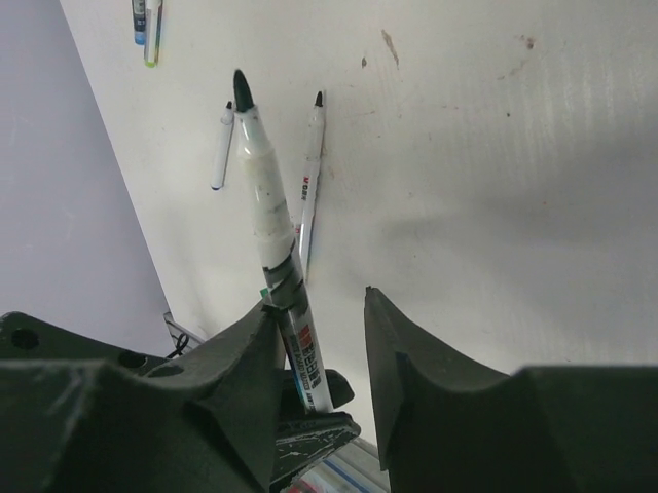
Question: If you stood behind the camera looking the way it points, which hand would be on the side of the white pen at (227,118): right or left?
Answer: left

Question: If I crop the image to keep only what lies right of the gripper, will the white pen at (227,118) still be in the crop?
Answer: no

